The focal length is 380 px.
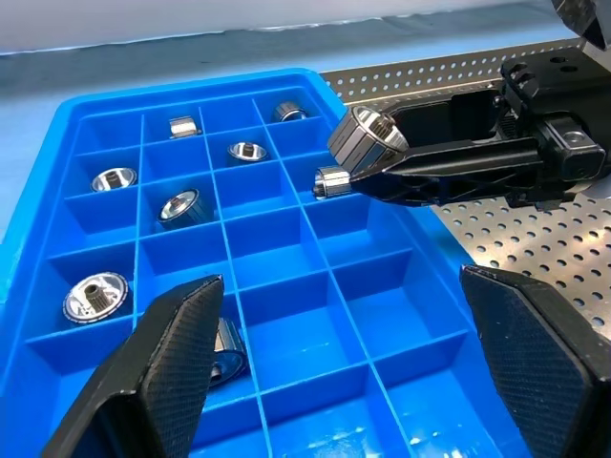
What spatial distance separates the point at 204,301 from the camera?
3.58 inches

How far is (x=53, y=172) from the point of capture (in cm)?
24.6

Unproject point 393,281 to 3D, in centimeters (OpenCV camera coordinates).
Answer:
(5.2, 2.9, 22.8)

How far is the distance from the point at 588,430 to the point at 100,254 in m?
0.228

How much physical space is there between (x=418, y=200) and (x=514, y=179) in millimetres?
37

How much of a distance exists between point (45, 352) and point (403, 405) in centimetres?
17.6

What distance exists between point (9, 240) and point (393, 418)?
8.29 inches

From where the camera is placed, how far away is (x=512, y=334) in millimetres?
80

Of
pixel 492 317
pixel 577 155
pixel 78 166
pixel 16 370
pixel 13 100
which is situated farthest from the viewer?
pixel 13 100

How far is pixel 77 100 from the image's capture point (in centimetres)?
31.4

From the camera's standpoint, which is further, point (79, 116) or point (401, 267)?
point (79, 116)

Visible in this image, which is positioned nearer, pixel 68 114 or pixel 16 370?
pixel 16 370

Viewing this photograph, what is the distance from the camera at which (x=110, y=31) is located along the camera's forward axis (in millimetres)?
552

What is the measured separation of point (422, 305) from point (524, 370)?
0.142 meters

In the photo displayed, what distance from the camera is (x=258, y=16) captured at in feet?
1.959

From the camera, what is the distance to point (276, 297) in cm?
20.5

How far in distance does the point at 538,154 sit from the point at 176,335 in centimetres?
14.5

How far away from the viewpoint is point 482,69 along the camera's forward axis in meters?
0.475

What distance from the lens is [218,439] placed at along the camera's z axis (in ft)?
0.571

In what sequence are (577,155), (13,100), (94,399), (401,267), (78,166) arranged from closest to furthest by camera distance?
(94,399) → (577,155) → (401,267) → (78,166) → (13,100)

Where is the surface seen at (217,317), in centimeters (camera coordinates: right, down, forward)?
(-2.4, 2.2, 10.0)

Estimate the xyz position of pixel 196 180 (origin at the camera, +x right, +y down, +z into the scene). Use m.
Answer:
(-0.079, -0.037, 0.267)

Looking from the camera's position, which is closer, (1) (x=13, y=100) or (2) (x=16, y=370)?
(2) (x=16, y=370)
